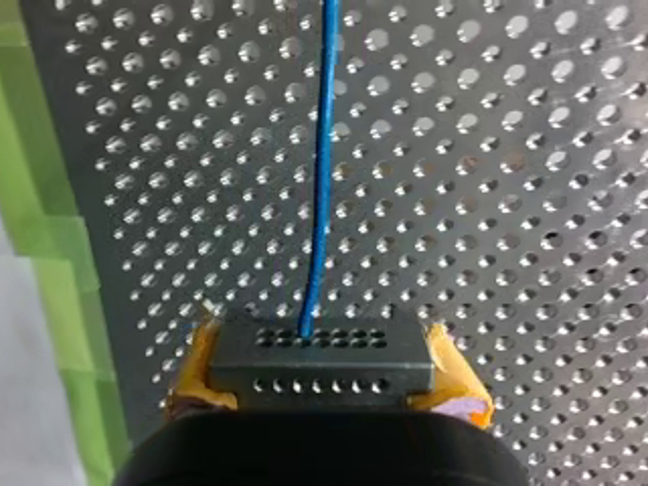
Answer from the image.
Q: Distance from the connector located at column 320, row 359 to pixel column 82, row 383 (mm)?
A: That's roughly 335 mm.
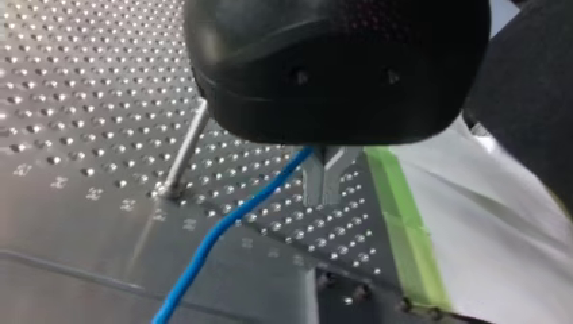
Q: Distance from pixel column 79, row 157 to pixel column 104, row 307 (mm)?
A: That's roughly 106 mm.
